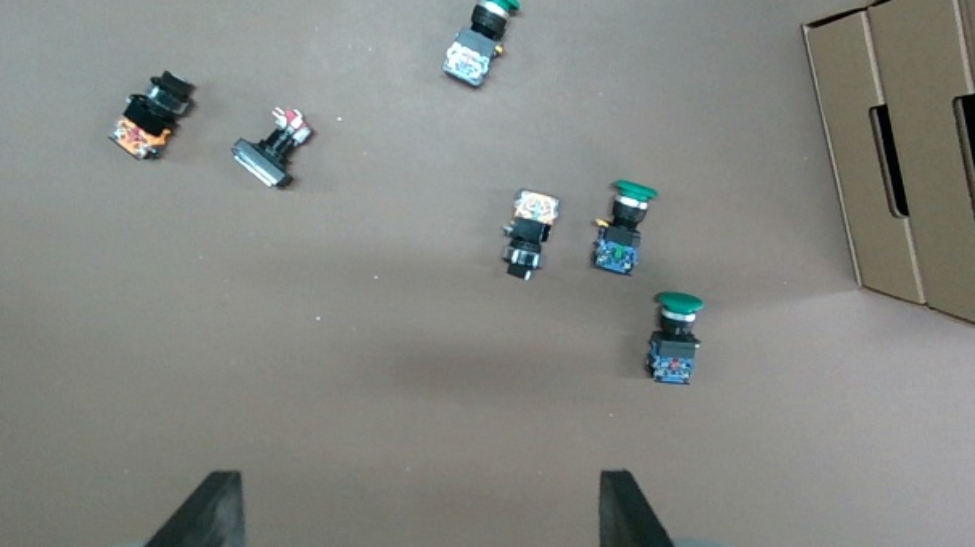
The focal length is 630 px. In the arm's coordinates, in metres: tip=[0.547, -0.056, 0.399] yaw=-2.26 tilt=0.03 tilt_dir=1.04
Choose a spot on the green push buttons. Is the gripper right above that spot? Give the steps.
Green push buttons: pixel (628, 242)
Where the gripper would land: (463, 265)
Offset right in the image ≈ 0.143 m
Offset up in the image ≈ 0.022 m
Image right, in the arm's axes = (cos(yaw), sin(yaw)) = (cos(-2.26), sin(-2.26)) = (-0.636, -0.772)
Image up, in the arm's axes = (-sin(yaw), cos(yaw)) = (0.772, -0.636)
Move = offset right × image right + offset up × image up = 0.143 × (-0.636, -0.772) + 0.022 × (0.772, -0.636) = (-0.074, -0.124) m
New position = tip + move = (0.547, -0.056) + (-0.074, -0.124) = (0.473, -0.180) m
Length of the move = √((-0.074)² + (-0.124)²) = 0.144 m
Lined up (within 0.02 m)? 0.144 ≥ 0.02, so no
